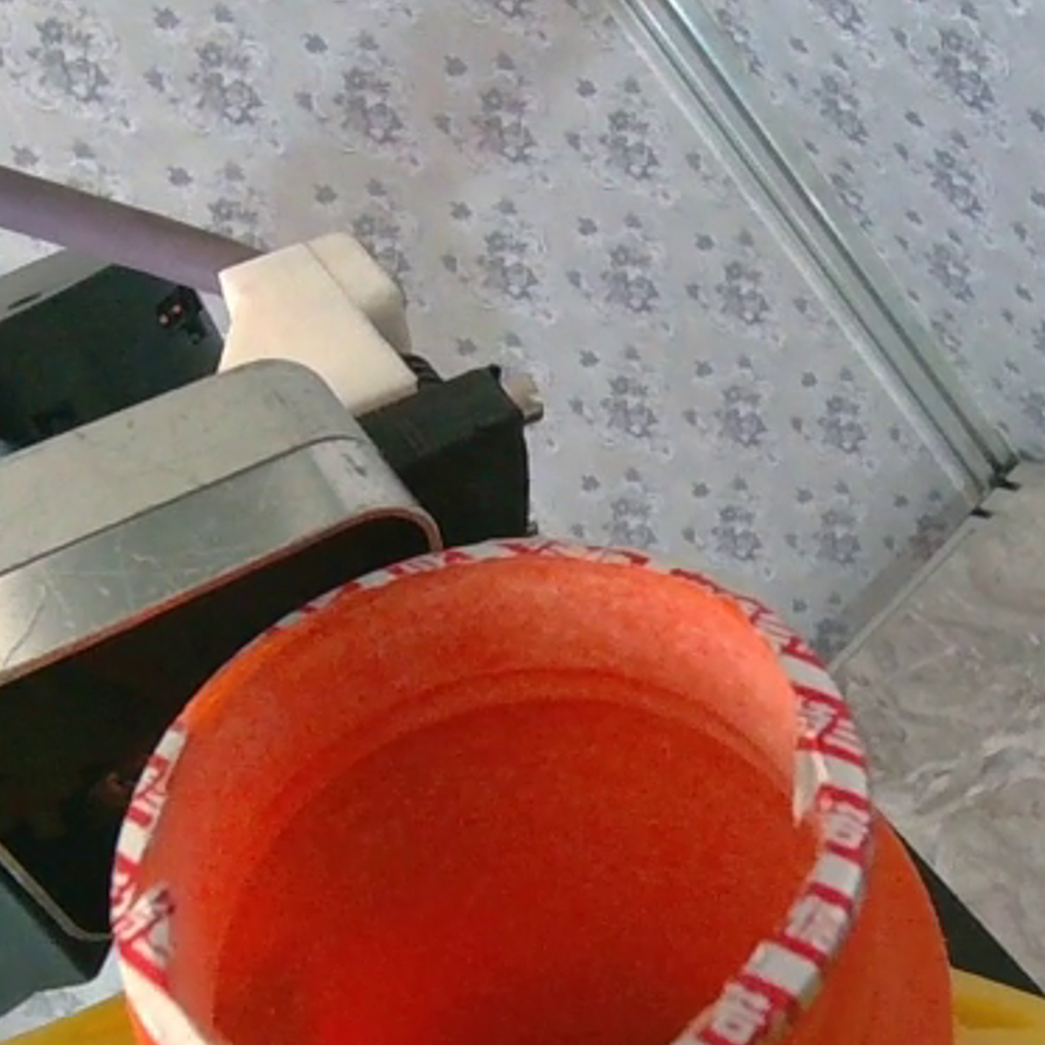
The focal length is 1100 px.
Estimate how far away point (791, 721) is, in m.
0.067
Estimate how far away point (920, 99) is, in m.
0.603
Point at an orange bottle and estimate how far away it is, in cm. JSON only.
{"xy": [530, 948], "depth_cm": 9.9}
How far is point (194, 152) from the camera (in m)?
0.659
